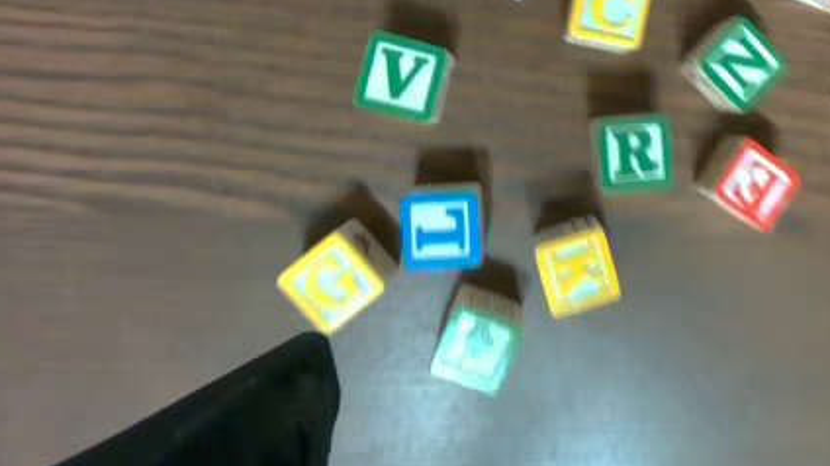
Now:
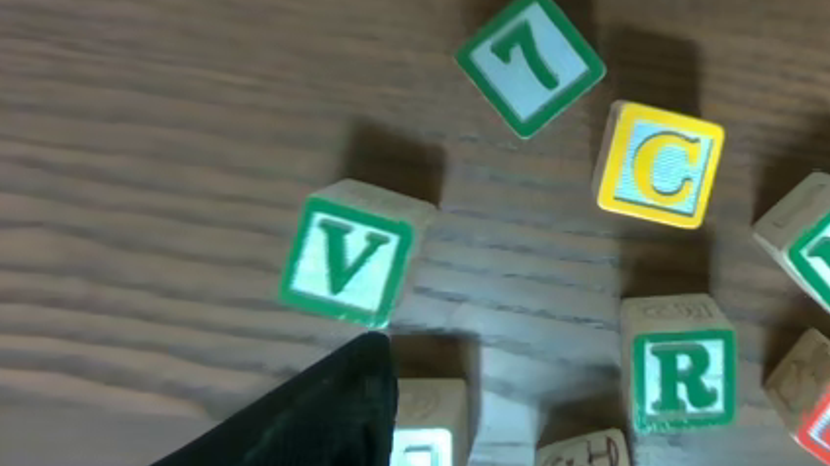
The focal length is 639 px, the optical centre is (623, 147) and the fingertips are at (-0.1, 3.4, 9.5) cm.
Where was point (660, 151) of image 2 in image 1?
out of view
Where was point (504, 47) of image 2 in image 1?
out of view
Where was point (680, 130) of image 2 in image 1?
out of view
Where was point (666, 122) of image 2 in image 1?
out of view
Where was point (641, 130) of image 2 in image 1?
out of view
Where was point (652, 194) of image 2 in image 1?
[605, 24]
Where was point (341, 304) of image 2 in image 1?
[399, 106]
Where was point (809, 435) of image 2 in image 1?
[722, 190]
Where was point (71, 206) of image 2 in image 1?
[191, 64]
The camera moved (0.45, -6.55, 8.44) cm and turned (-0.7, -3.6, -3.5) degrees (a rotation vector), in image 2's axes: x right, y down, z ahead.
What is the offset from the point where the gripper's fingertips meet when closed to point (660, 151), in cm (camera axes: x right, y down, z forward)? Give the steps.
Same point in image 1: out of view, so can't triangulate
Depth by eye: about 17.2 cm
Right of the camera = (x - centre x) * depth / focal length = (660 - 623) * 17.2 / 639 = 1.0 cm
Down from the camera = (y - centre y) * depth / focal length = (151 - 147) * 17.2 / 639 = 0.1 cm
Offset = (right, down, depth) - fingertips = (1.0, 0.1, 17.2) - (-0.1, 3.4, 9.5) = (1.1, -3.3, 7.7) cm
Between the fingers? no
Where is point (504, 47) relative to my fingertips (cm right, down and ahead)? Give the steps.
Same point in image 1: out of view, so can't triangulate
Depth by eye: about 16.5 cm
Right of the camera = (x - centre x) * depth / focal length = (504 - 623) * 16.5 / 639 = -3.1 cm
Down from the camera = (y - centre y) * depth / focal length = (47 - 147) * 16.5 / 639 = -2.6 cm
Offset = (right, down, depth) - fingertips = (-3.1, -2.6, 16.5) - (-0.1, 3.4, 9.5) = (-3.0, -6.0, 7.0) cm
Between the fingers? no
